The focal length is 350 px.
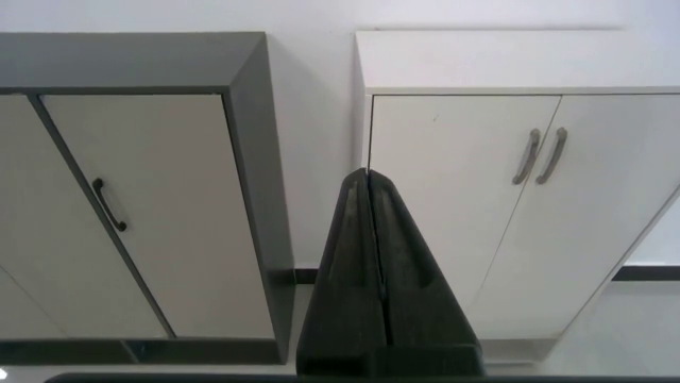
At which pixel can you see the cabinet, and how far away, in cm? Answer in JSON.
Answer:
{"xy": [510, 202], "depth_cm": 54.0}

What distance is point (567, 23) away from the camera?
0.616 m

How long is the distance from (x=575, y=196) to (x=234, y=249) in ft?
1.886

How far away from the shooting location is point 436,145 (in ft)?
1.543

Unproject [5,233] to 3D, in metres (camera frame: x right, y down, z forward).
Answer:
(-0.572, 0.062, 0.580)

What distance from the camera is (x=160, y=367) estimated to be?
0.900 metres

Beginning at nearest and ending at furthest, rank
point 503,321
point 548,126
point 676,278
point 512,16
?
point 548,126, point 512,16, point 503,321, point 676,278

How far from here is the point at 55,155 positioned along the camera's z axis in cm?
48.0

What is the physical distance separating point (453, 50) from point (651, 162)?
0.337m

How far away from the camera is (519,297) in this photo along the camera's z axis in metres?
0.728

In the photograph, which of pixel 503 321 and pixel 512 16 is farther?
pixel 503 321

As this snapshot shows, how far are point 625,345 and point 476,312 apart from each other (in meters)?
0.568

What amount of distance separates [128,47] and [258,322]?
0.598 metres

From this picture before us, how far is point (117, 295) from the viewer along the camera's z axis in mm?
702

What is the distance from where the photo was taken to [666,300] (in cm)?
105.2

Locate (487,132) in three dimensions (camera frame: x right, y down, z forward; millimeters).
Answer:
(196, -86, 457)

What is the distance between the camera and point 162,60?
0.512 meters

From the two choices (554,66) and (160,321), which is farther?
(160,321)
